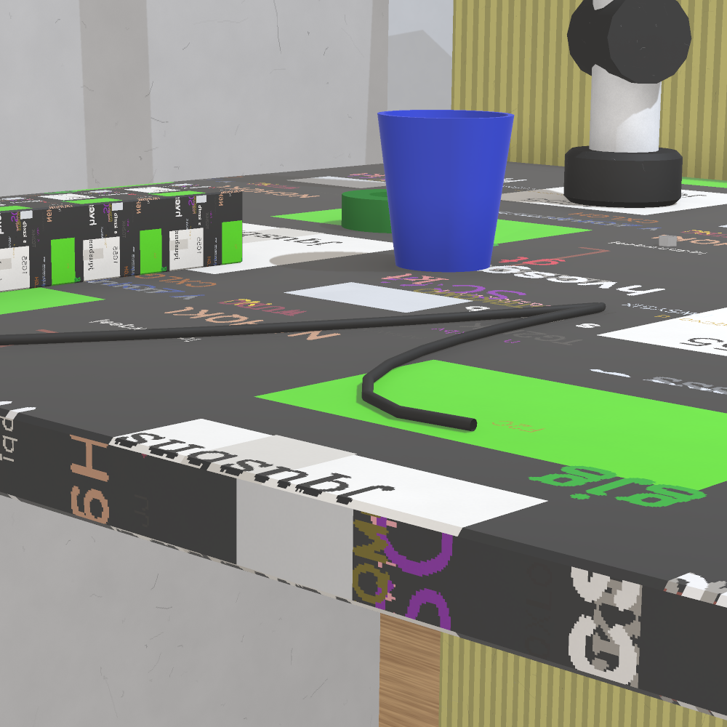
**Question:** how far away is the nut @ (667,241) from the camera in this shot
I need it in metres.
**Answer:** 1.030 m.

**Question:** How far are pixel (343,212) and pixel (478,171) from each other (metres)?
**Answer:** The distance is about 0.193 m.

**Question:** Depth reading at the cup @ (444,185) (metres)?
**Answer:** Roughly 0.914 m from the viewpoint.

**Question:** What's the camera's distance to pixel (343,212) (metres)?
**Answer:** I'd say 1.097 m.

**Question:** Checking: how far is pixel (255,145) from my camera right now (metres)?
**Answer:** Roughly 1.533 m.

